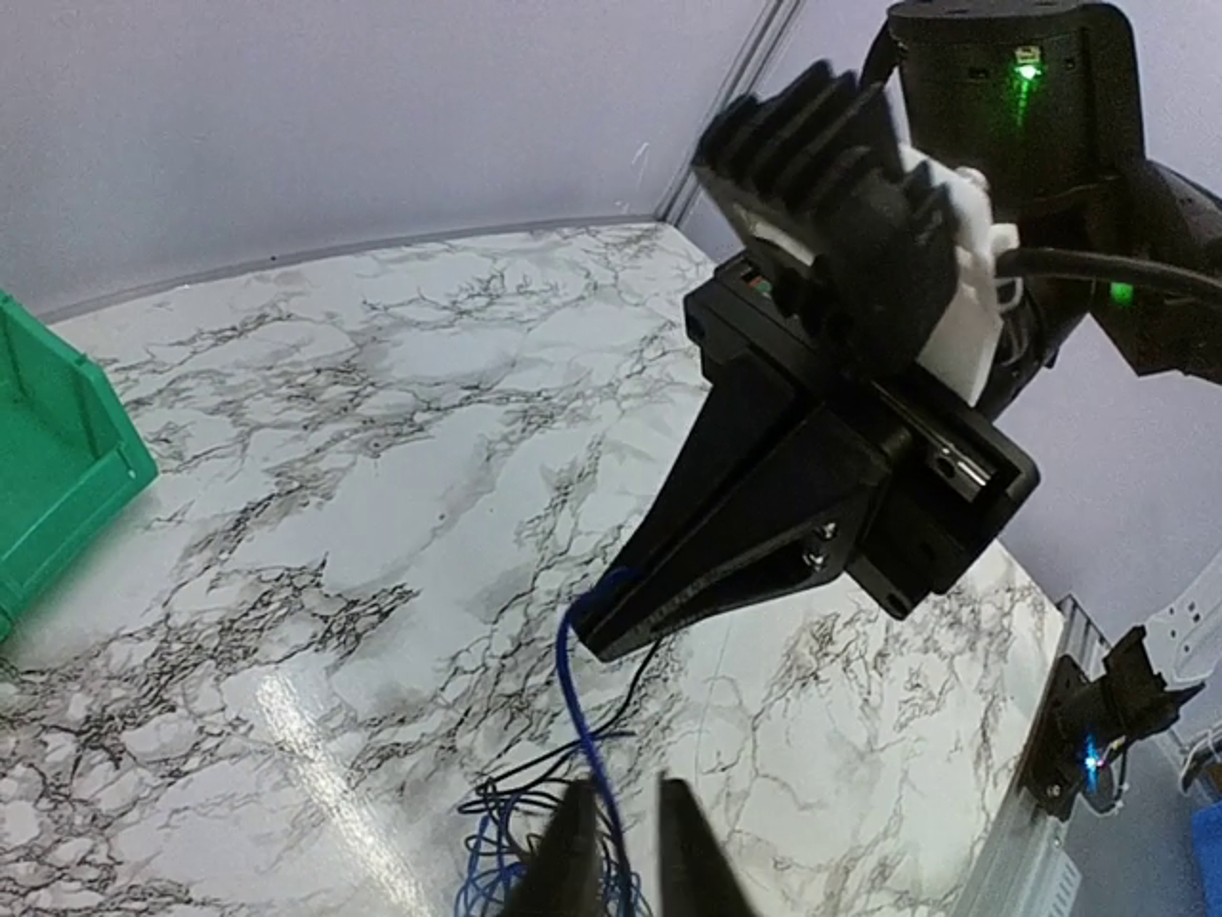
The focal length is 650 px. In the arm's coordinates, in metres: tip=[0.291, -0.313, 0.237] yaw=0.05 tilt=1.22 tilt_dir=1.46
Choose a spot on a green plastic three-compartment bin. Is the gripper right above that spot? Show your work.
Green plastic three-compartment bin: at (73, 457)
Spot straight below the gripper: (432, 897)
Gap right in the picture ≈ -0.267 m
Gap up in the picture ≈ 0.183 m
Picture right, in the arm's axes = (cos(yaw), sin(yaw)) = (cos(0.05), sin(0.05)) = (0.999, 0.050)
Picture up, in the arm's axes = (-sin(yaw), cos(yaw)) = (-0.050, 0.999)
Move = gap right * picture right + gap up * picture up = -0.267 * (0.999, 0.050) + 0.183 * (-0.050, 0.999) = (-0.276, 0.169) m
Goal = tip + move = (0.291, -0.313) + (-0.276, 0.169) = (0.015, -0.144) m
Distance to move = sqrt((-0.276)^2 + 0.169^2) = 0.324 m
Lined up (within 0.02 m)? 0.324 >= 0.02, so no
